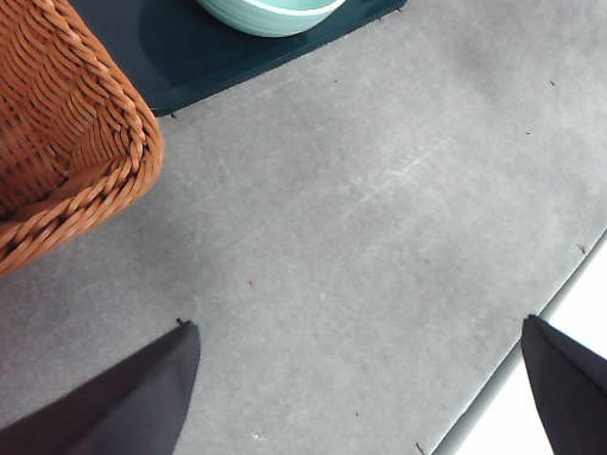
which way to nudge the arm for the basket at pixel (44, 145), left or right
left

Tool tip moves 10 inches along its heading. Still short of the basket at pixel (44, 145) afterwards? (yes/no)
no

